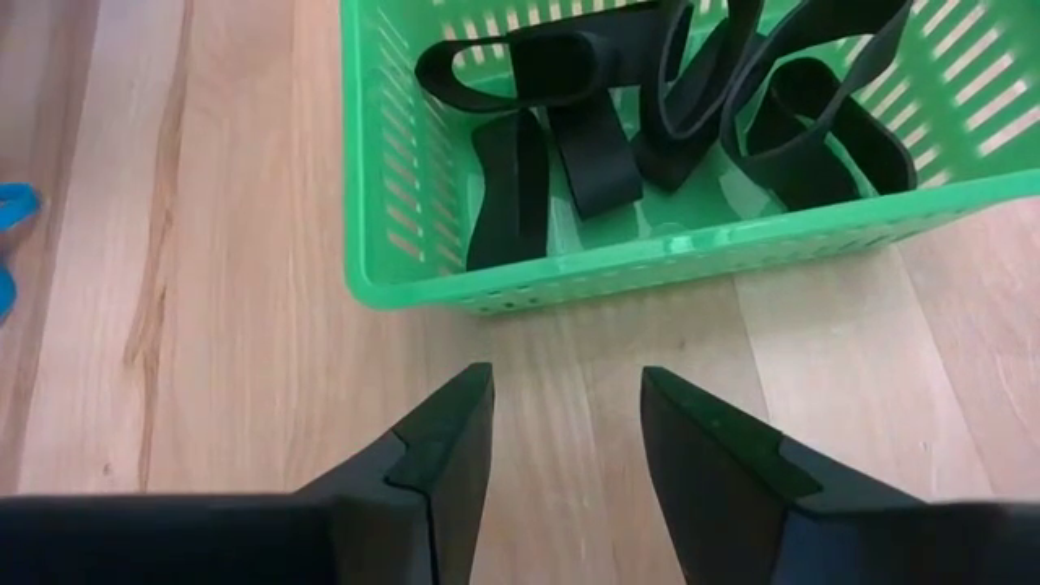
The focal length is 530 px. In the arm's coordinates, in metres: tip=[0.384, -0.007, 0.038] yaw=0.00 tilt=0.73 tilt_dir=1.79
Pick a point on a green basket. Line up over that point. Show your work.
Green basket: pixel (652, 259)
Going straight down, the gripper lands at: (590, 412)
Error right in the picture ≈ 0.017 m
Error up in the picture ≈ 0.021 m
Picture right, in the arm's axes = (cos(yaw), sin(yaw)) = (cos(0.00), sin(0.00)) = (1.000, 0.000)
Picture up, in the arm's axes = (-sin(yaw), cos(yaw)) = (0.000, 1.000)
Move = error right × picture right + error up × picture up = 0.017 × (1.000, 0.000) + 0.021 × (0.000, 1.000) = (0.017, 0.021) m
Target = tip + move = (0.384, -0.007) + (0.017, 0.021) = (0.401, 0.014) m
Distance to move = √(0.017² + 0.021²) = 0.027 m
Lined up to begin with (within 0.02 m)? 0.027 ≥ 0.02, so no
